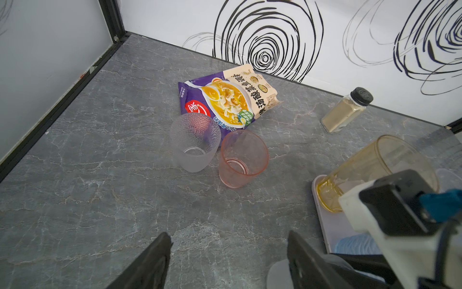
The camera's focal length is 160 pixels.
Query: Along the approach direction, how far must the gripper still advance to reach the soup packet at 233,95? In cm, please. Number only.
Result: 32.2
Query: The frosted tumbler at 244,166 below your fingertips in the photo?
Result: no
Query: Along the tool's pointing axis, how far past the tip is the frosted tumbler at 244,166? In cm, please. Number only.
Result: 20.1
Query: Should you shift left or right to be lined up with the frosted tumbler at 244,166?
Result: right
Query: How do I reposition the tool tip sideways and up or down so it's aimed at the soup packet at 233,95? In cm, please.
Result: right by 1.3, up by 1.9
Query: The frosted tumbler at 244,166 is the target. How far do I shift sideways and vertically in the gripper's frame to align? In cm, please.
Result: right by 3.2, down by 8.3
